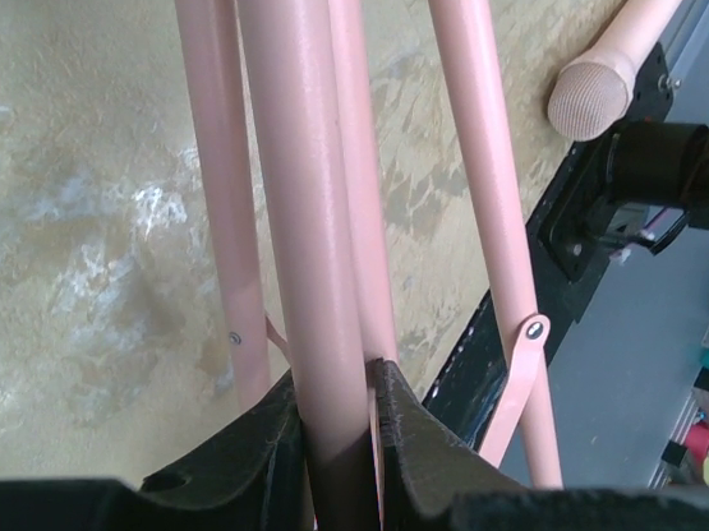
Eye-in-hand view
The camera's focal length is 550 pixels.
pixel 514,18 distance from lens ... 327 mm.
pixel 111,7 distance from lens ... 189 mm.
pixel 413,188 distance from lens ... 303 mm.
pixel 105,328 distance from lens ... 212 mm.
